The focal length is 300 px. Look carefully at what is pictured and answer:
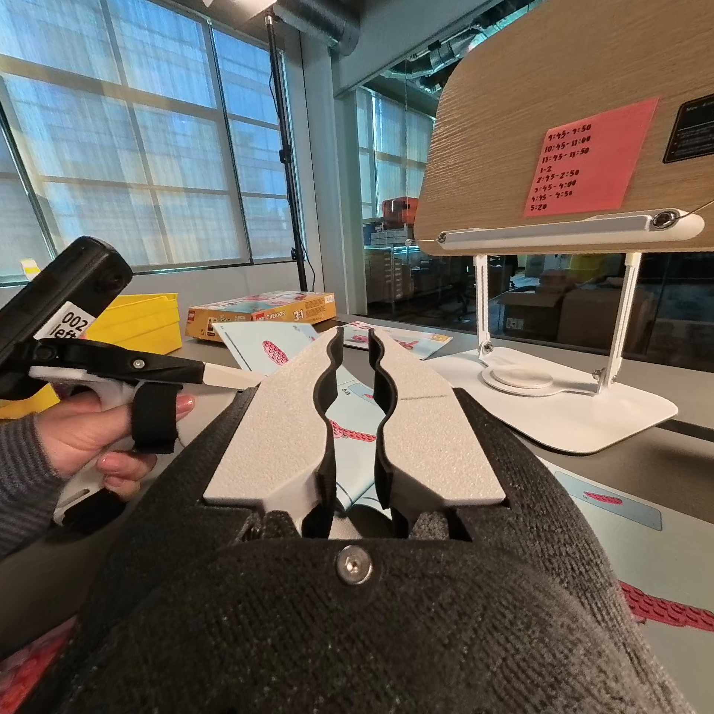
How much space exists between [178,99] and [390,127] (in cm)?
289.6

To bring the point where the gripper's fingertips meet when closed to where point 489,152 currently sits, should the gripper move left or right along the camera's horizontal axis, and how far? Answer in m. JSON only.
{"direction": "right", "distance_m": 0.145}

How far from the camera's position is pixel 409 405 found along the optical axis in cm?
8.9

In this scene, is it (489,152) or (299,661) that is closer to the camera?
(299,661)

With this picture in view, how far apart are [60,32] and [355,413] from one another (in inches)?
138.18

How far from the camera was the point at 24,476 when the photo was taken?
16.2 cm

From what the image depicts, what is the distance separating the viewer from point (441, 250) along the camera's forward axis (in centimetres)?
37.5

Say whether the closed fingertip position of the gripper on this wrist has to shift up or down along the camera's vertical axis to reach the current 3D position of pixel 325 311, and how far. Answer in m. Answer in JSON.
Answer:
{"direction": "up", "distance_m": 0.095}

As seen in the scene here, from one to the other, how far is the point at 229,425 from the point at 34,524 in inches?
7.48

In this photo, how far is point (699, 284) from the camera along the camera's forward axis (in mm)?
3062

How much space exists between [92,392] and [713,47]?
0.47 metres

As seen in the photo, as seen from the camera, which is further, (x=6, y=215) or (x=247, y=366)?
(x=6, y=215)

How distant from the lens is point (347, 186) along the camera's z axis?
3.56m

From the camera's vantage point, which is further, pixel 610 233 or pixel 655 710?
pixel 610 233

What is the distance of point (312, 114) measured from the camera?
326.9cm

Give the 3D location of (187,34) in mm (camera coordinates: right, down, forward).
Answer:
(-1430, -2718, 2524)

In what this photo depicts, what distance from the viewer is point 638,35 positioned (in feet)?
0.76

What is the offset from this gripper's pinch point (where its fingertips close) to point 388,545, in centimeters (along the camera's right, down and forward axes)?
(0.6, 4.7, -10.1)

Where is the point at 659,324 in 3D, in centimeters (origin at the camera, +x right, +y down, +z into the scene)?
(279.0, -30.0, 275.9)

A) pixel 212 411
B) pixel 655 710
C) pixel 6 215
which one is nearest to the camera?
pixel 655 710

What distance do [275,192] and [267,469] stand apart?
3.87 metres

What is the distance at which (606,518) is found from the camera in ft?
0.58

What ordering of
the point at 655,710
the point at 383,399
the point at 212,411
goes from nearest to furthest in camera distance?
the point at 655,710
the point at 383,399
the point at 212,411

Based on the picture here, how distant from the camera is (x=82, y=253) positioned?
0.21m

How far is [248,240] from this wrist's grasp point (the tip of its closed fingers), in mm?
3501

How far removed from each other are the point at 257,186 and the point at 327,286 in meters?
1.34

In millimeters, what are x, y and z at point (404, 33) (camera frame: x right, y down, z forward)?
(398, -2739, 2537)
